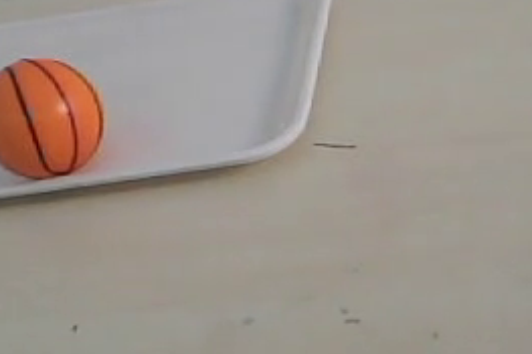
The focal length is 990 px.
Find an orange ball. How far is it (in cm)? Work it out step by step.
Position in the image: (39, 108)
Edges: (41, 59), (41, 177)
Apparent span = 177 - 59 = 118 px
Real span ≈ 5.7 cm
Depth = focal length · real span / apparent span = 990 · 5.7 / 118 = 47.8 cm
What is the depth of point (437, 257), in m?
0.406
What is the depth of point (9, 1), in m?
0.725
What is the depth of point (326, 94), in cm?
53.0
